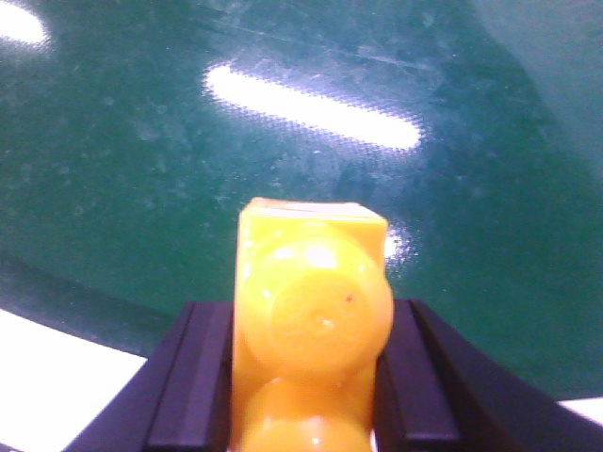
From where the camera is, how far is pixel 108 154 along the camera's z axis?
346mm

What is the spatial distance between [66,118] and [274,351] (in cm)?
33.4

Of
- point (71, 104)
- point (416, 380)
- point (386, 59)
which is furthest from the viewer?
point (386, 59)

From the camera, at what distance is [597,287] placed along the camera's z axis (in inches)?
12.82

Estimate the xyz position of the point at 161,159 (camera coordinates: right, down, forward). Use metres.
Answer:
(-0.101, -0.039, 0.347)

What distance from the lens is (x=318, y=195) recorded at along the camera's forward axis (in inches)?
13.58

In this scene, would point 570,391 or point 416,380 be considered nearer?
point 416,380

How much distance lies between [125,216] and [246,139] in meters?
0.104

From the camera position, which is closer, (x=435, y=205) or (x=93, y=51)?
(x=435, y=205)

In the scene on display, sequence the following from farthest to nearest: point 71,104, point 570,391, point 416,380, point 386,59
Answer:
point 386,59 → point 71,104 → point 570,391 → point 416,380

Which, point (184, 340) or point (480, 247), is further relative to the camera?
point (480, 247)

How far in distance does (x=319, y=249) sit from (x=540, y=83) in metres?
0.378

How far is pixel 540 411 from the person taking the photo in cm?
7.0

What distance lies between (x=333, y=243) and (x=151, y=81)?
0.328m

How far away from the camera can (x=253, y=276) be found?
0.091 metres

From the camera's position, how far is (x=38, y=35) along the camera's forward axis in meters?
0.388

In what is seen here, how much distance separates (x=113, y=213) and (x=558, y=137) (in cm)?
34.1

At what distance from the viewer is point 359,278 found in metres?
0.086

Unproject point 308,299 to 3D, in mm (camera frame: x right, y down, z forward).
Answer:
(2, 16, 85)

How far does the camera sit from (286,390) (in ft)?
0.305

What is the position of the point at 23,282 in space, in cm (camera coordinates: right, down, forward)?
(-17.9, 4.6, 30.8)

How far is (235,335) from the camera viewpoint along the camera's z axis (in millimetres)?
96

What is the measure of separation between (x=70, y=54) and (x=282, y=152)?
0.192 metres
